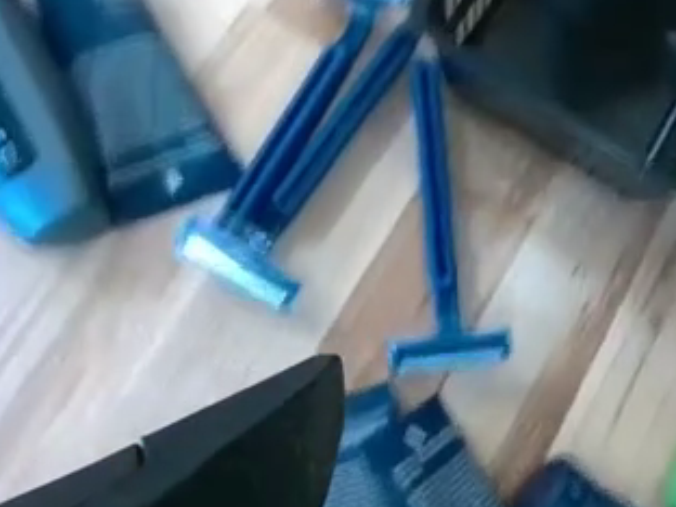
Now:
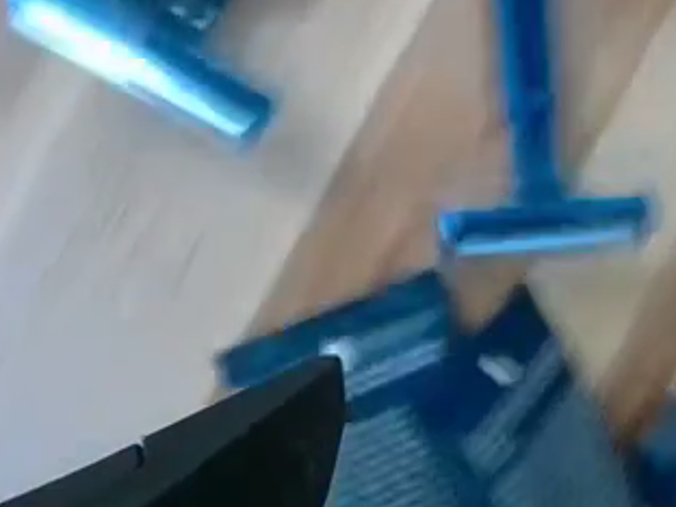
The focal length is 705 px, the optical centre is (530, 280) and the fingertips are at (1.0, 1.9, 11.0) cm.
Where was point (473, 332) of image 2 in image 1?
[404, 416]
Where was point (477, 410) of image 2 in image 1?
[402, 456]
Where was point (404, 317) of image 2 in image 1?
[367, 410]
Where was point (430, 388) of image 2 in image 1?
[376, 446]
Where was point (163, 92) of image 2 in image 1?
[243, 282]
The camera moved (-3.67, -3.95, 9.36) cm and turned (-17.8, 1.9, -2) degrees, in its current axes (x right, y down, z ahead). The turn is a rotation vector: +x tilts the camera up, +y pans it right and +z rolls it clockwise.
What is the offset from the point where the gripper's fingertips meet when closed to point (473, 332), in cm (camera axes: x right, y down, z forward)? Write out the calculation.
Match in image 1: (404, 416)
Lens distortion: small
Without the rotation = (404, 416) rotated by (17.8, -1.9, 2) degrees = (380, 190)
Disparity in y = 190 - 332 = -142 px
Pixels from centre = 190 - 280 = -90 px
Depth = (focal length * move down - pixels from centre * move ahead) / disparity = (705 * (-3.95) - (-90) * 9.36) / (-142) = (-2784.75 - (-842.4)) / (-142) = -1942.35 / (-142) = 13.7 cm
Right of the camera = (x - centre x) * depth / focal length = (473 - 530) * 13.7 / 705 = -1.1 cm
Down from the camera = (y - centre y) * depth / focal length = (332 - 280) * 13.7 / 705 = 1.0 cm
From the fingertips = (right, down, depth) - fingertips = (-1.1, 1.0, 13.7) - (1.0, 1.9, 11.0) = (-2.1, -0.9, 2.7) cm
Would closing now pinch that exact spot? no
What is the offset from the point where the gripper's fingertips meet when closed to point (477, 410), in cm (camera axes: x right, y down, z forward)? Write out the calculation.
Match in image 1: (402, 456)
Lens distortion: small
Without the rotation = (402, 456) rotated by (17.8, -1.9, 2) degrees = (379, 229)
Disparity in y = 229 - 410 = -181 px
Pixels from centre = 229 - 280 = -51 px
Depth = (focal length * move down - pixels from centre * move ahead) / disparity = (705 * (-3.95) - (-51) * 9.36) / (-181) = (-2784.75 - (-477.36)) / (-181) = -2307.39 / (-181) = 12.7 cm
Right of the camera = (x - centre x) * depth / focal length = (477 - 530) * 12.7 / 705 = -1.0 cm
Down from the camera = (y - centre y) * depth / focal length = (410 - 280) * 12.7 / 705 = 2.3 cm
From the fingertips = (right, down, depth) - fingertips = (-1.0, 2.3, 12.7) - (1.0, 1.9, 11.0) = (-2.0, 0.4, 1.7) cm
Would closing now pinch that exact spot? maybe
